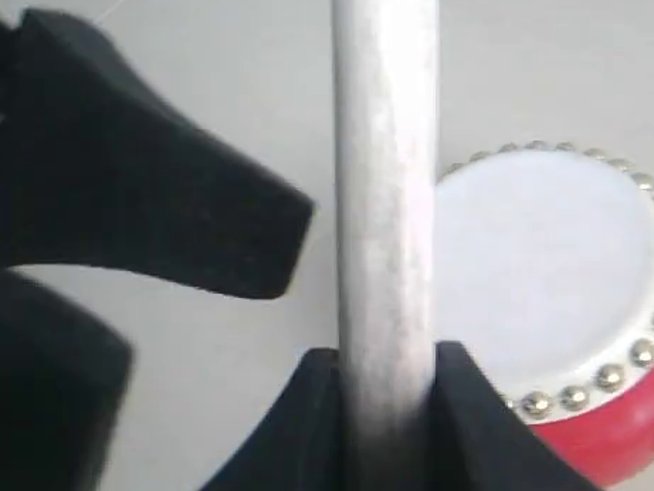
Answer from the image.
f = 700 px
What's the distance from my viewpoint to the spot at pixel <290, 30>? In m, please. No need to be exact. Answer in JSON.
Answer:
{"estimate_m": 0.60}
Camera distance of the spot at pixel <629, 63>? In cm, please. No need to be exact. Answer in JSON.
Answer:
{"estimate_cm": 44}
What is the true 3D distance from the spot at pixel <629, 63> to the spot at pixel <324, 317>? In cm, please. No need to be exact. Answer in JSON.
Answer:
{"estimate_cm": 25}
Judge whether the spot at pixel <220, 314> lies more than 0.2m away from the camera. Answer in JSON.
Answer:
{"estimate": true}
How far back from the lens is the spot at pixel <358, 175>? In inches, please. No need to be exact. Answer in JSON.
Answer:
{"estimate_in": 3}
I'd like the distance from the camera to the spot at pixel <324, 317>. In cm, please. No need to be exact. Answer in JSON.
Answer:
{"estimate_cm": 42}
